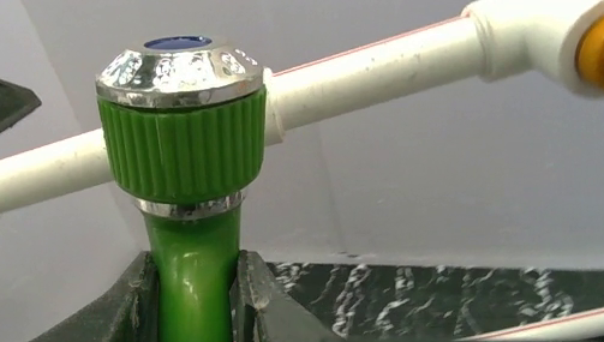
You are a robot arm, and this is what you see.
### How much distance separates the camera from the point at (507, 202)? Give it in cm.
66 centimetres.

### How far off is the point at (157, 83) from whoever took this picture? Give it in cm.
11 centimetres.

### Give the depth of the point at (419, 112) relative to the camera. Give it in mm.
637 millimetres.

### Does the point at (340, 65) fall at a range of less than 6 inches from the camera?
No.

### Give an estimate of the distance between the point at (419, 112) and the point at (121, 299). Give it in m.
0.57 metres.

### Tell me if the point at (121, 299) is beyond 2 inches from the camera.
Yes.

